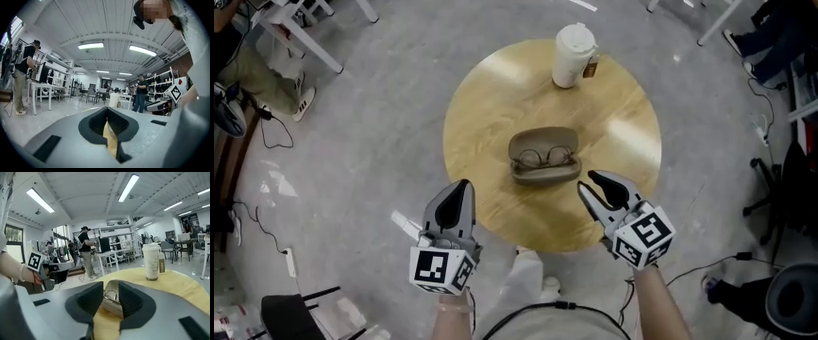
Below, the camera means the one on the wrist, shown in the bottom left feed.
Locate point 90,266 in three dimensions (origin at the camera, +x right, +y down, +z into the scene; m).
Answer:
(-0.491, 0.354, 2.074)

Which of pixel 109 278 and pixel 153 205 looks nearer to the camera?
pixel 109 278

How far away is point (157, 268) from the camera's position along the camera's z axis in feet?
0.840

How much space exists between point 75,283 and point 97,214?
3435 mm

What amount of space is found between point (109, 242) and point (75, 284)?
1831 mm

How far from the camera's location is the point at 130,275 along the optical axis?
1.359ft

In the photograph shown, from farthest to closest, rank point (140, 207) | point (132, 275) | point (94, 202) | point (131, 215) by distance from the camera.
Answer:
point (131, 215) → point (140, 207) → point (94, 202) → point (132, 275)

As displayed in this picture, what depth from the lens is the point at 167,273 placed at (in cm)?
27.8

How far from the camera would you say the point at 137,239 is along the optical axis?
3445mm

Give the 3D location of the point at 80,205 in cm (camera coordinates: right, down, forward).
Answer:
(-105.8, -210.0, 212.2)

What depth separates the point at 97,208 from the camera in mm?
2658

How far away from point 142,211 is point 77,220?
408.2 centimetres

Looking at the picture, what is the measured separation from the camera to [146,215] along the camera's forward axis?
330.6 centimetres

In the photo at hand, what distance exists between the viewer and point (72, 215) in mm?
2779

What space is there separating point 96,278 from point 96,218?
2.971 m

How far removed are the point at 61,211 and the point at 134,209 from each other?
3.924 metres

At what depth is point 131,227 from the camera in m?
3.374

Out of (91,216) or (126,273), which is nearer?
(126,273)

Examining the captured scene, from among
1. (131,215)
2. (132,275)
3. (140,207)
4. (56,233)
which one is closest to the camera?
(132,275)

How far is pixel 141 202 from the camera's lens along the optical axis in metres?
2.327

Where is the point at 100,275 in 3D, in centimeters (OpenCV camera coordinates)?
(-15.0, 71.2, 228.3)

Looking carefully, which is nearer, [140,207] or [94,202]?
[94,202]

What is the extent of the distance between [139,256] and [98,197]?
3596 mm
